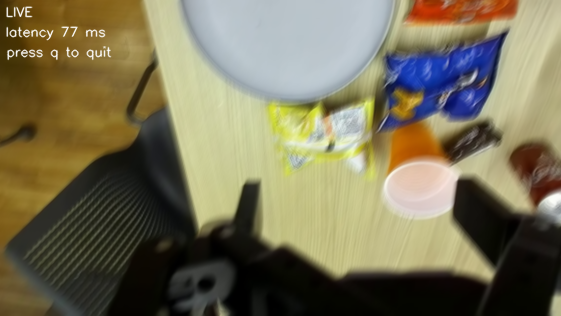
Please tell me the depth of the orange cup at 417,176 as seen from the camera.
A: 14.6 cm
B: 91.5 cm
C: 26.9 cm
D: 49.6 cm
D
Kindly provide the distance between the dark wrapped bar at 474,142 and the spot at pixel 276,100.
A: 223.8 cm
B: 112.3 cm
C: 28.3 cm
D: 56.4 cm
C
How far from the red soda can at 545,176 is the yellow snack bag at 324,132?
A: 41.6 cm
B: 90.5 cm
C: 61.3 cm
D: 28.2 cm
D
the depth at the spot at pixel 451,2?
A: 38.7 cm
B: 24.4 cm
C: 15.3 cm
A
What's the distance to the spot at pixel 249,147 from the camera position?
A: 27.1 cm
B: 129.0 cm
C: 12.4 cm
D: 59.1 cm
D
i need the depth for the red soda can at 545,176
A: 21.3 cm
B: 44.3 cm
B
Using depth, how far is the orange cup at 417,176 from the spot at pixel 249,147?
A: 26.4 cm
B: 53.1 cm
A
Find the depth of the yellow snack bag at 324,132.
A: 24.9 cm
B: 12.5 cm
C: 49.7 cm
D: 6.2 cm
C
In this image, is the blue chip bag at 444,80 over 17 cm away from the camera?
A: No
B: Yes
B
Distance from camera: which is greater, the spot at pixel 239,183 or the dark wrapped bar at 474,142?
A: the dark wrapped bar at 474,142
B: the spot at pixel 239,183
B
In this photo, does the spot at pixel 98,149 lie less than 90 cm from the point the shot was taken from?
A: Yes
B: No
B
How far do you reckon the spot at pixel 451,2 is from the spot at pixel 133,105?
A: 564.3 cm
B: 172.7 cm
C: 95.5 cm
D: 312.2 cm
C
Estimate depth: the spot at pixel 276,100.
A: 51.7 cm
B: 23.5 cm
A
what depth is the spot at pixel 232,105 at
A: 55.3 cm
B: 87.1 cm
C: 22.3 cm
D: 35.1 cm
A
